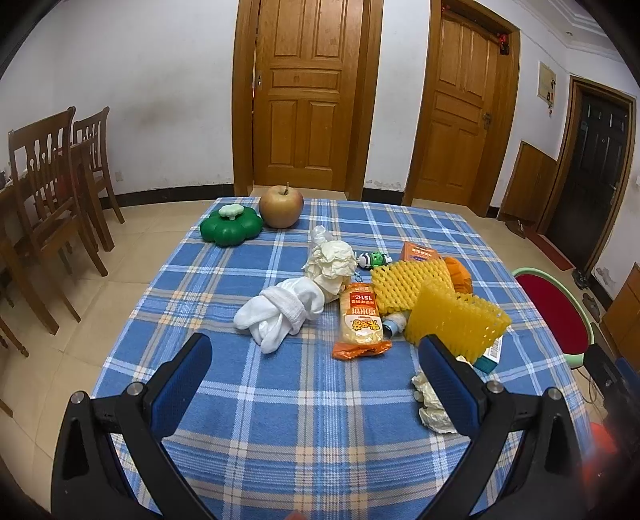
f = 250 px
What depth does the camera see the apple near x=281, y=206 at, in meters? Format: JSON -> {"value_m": 0.352}
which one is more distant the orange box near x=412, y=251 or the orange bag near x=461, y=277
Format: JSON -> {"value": "orange box"}
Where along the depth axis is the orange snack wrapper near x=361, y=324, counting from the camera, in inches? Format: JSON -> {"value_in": 8.4}
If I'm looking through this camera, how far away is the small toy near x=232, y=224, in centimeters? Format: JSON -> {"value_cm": 33.3}
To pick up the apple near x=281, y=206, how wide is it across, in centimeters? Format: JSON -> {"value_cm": 7.0}
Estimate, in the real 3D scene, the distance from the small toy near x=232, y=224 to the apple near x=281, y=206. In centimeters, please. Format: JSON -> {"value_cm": 7.6}
